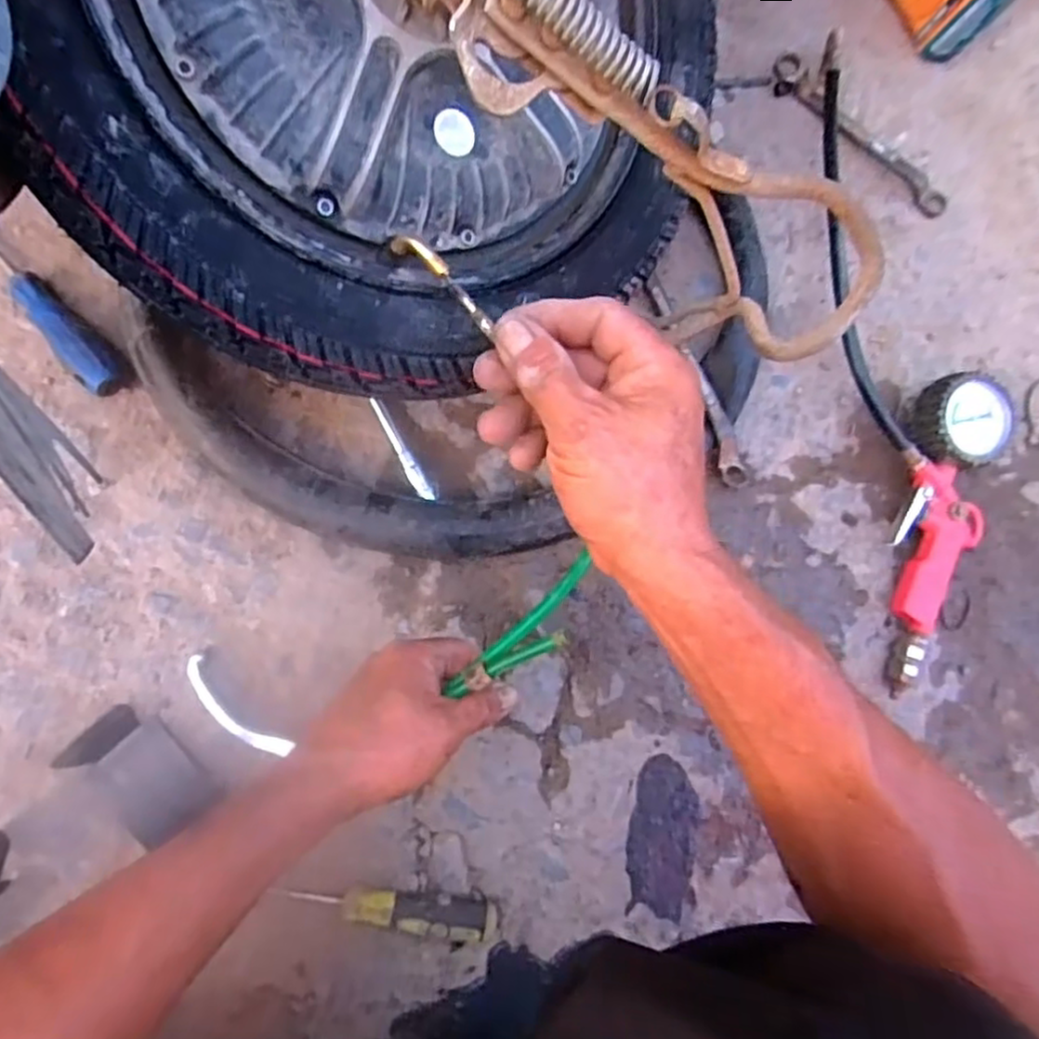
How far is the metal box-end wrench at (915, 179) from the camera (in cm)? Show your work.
Edge pixels: (773, 63), (947, 204)
Real size across the view ≈ 18.2 cm
Apparent size = √((947 − 773)² + (204 − 63)²) = 224 px
Focal length ≈ 700 px
Depth = focal length × real size ÷ apparent size = 700 × 18.2 ÷ 224 = 56.9 cm
